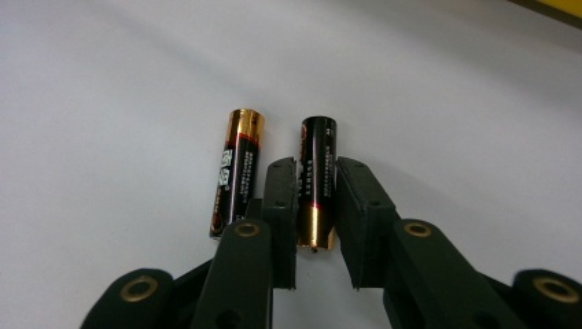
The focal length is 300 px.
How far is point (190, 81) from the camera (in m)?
0.13
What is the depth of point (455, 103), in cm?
12.7
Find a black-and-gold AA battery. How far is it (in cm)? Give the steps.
Pixel: (239, 162)
Endpoints: (220, 171), (254, 177)
Size in pixels = sqrt((254 - 220)^2 + (177 - 171)^2) = 35 px
Actual size: about 1.2 cm
Depth = focal length * actual size / size in pixels = 300 * 1.2 / 35 = 10.3 cm
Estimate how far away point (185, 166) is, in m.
0.12
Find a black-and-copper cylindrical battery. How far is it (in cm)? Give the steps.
Pixel: (317, 128)
Endpoints: (314, 250), (318, 117)
Size in pixels = sqrt((318 - 314)^2 + (250 - 117)^2) = 133 px
Actual size: about 4.3 cm
Depth = focal length * actual size / size in pixels = 300 * 4.3 / 133 = 9.7 cm
